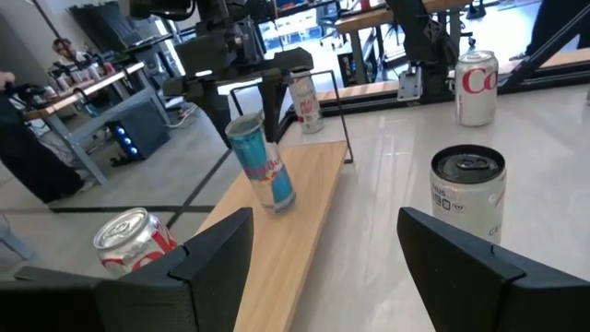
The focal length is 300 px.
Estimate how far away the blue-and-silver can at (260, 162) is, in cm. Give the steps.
Physical size ≈ 5.1 cm
Edges: (243, 170), (279, 155)
Apparent size = √((279 - 243)² + (170 - 155)²) = 39 px
Depth = focal length · physical size / apparent size = 300 · 5.1 / 39 = 39.2 cm
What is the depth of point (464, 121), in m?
0.551
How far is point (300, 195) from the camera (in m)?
0.467
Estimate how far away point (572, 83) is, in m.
0.562
